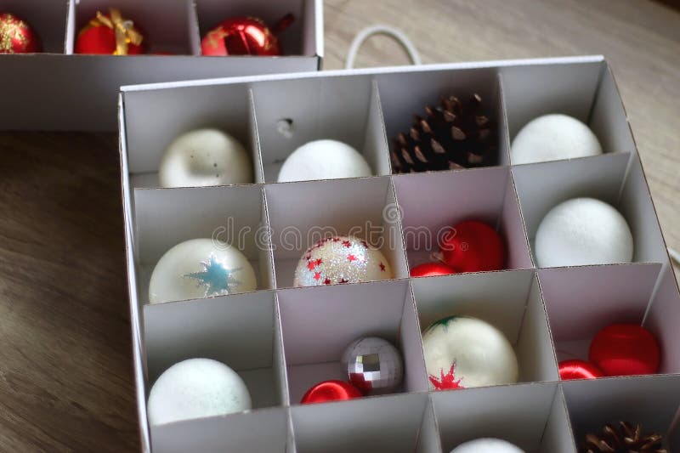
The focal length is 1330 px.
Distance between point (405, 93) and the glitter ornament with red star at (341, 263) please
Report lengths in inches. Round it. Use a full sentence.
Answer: The actual distance between point (405, 93) and the glitter ornament with red star at (341, 263) is close to 5 inches.
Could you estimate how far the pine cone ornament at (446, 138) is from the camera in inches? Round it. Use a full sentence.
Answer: The distance from the camera to the pine cone ornament at (446, 138) is 32 inches.
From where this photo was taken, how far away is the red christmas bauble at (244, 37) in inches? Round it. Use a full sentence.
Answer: By my estimate, the red christmas bauble at (244, 37) is 33 inches from the camera.
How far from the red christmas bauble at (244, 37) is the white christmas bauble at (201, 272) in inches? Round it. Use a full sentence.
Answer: The Euclidean distance from the white christmas bauble at (201, 272) to the red christmas bauble at (244, 37) measures 7 inches.
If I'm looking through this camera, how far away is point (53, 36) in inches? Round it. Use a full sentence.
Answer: The distance between the camera and point (53, 36) comes out to 35 inches.
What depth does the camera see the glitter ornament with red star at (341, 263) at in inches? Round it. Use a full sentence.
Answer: Along the camera's viewing axis, the glitter ornament with red star at (341, 263) is 30 inches out.
